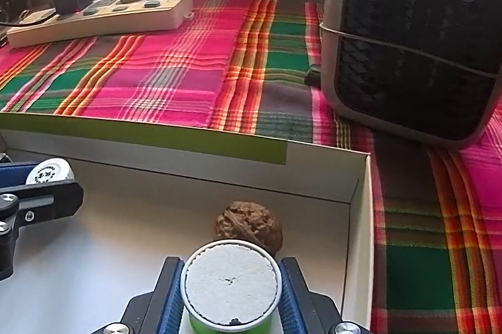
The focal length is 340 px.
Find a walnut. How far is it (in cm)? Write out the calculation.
Position in the image: (249, 221)
Endpoints: (217, 215), (282, 234)
Apparent size = √((282 − 217)² + (234 − 215)²) = 68 px
Physical size ≈ 2.8 cm
Depth = focal length × physical size / apparent size = 340 × 2.8 / 68 = 14.0 cm
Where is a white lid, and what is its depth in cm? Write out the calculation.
Position in the image: (231, 292)
Endpoints: (181, 285), (280, 285)
Apparent size = 280 − 181 = 99 px
Physical size ≈ 3.2 cm
Depth = focal length × physical size / apparent size = 340 × 3.2 / 99 = 11.0 cm
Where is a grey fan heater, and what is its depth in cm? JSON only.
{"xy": [422, 29], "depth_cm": 14.0}
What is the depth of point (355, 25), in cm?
15.8
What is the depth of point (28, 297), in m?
0.14
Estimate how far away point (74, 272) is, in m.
0.15
